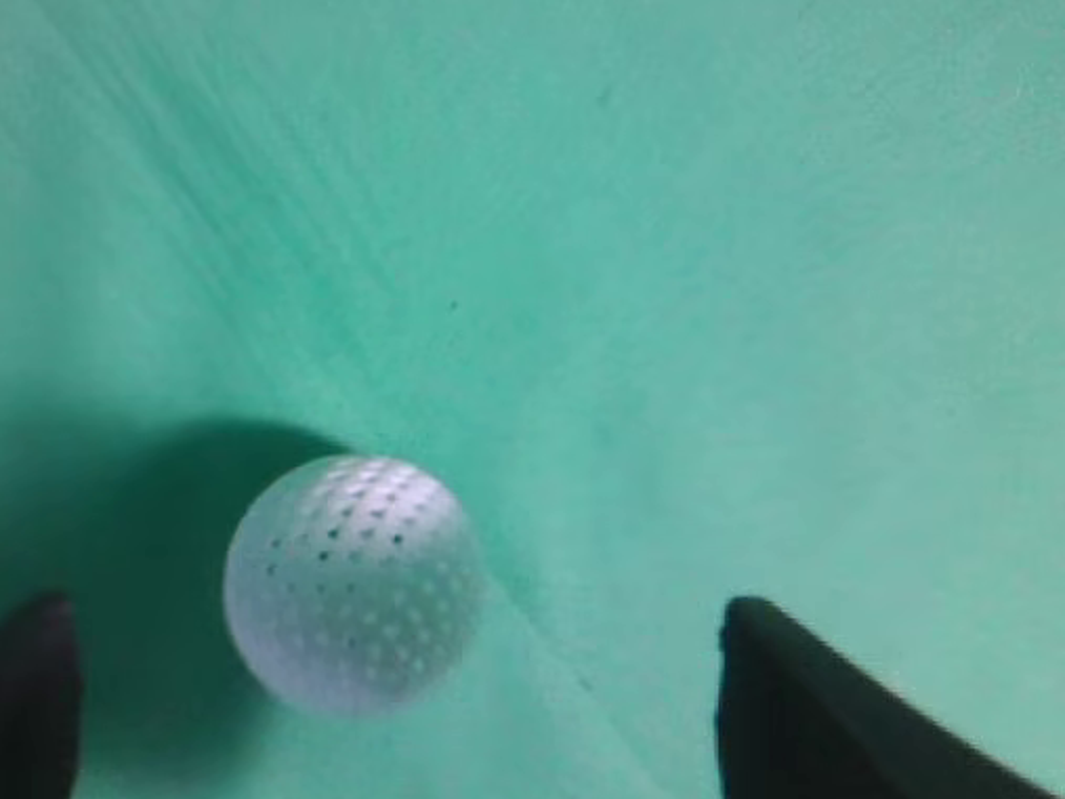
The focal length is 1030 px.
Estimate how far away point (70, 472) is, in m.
0.193
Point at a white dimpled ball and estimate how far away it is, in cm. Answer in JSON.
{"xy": [356, 583], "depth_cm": 15.1}
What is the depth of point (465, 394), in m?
0.191
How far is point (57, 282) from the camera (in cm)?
19.5
